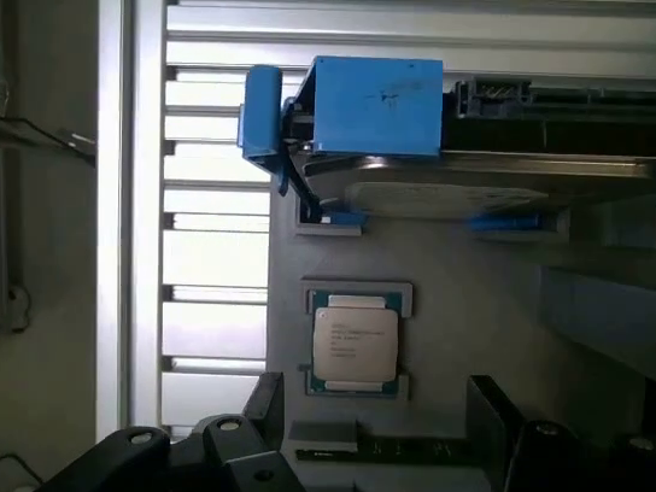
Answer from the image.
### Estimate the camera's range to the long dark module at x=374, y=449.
Approx. 9.5 inches.

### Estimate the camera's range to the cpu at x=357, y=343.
Approx. 9.4 inches.

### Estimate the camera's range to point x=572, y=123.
Approx. 3.9 inches.

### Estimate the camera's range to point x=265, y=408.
Approx. 4.9 inches.

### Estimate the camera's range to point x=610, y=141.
Approx. 3.9 inches.

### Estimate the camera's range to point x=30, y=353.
Approx. 44.0 inches.

